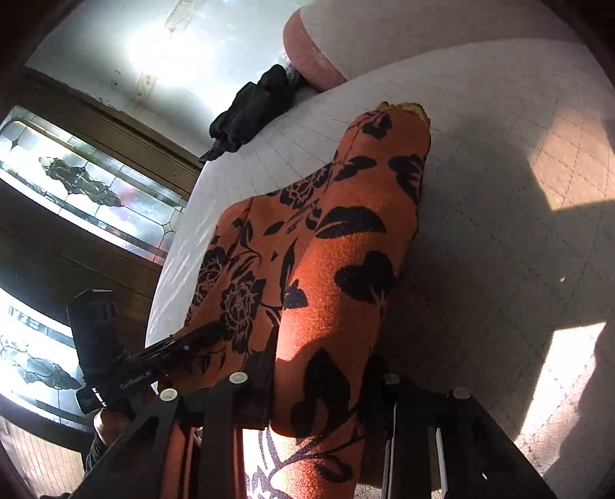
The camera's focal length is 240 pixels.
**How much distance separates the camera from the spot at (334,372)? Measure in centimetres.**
Around 7.9 cm.

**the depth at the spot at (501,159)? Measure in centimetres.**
Roughly 12.0 cm.

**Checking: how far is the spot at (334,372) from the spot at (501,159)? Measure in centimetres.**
I'd say 18.2 cm.

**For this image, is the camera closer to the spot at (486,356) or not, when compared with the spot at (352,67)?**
yes

